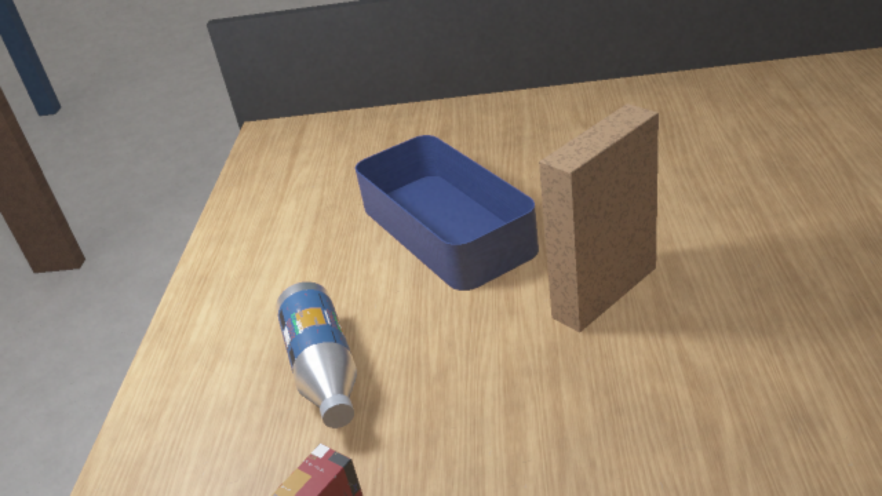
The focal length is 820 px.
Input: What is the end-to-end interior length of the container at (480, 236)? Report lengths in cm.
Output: 24.7 centimetres
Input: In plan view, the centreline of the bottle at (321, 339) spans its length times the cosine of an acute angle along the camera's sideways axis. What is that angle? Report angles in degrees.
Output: 72°
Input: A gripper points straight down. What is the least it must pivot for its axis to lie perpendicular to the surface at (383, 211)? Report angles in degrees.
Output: 90°
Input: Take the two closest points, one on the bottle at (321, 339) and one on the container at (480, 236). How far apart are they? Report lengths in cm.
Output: 12.6 centimetres
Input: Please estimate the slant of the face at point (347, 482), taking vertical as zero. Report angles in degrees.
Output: 0°
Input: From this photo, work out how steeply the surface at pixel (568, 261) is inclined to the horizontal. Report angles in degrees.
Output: 90°
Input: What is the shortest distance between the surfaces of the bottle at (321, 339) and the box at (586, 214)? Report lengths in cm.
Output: 21.2 centimetres
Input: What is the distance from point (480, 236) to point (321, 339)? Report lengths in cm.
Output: 21.1 centimetres
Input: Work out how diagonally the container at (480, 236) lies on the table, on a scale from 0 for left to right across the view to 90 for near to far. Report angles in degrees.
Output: 58°
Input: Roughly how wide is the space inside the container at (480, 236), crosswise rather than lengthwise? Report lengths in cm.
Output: 11.8 centimetres
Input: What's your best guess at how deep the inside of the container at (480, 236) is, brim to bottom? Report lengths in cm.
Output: 6.3 centimetres
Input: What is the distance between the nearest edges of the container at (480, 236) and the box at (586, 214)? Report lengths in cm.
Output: 8.5 centimetres
